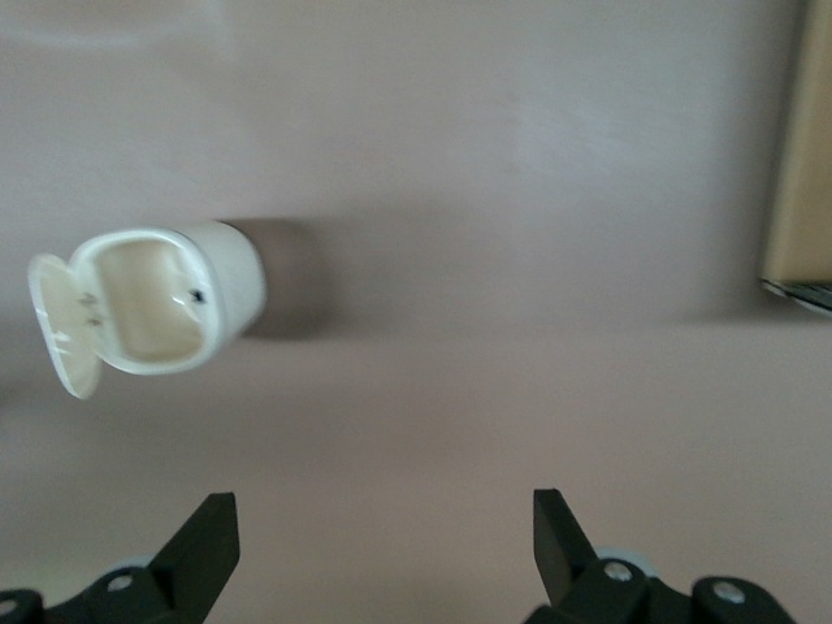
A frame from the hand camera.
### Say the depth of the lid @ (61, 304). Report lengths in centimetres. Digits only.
40.3

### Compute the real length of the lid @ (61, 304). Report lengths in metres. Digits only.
0.118

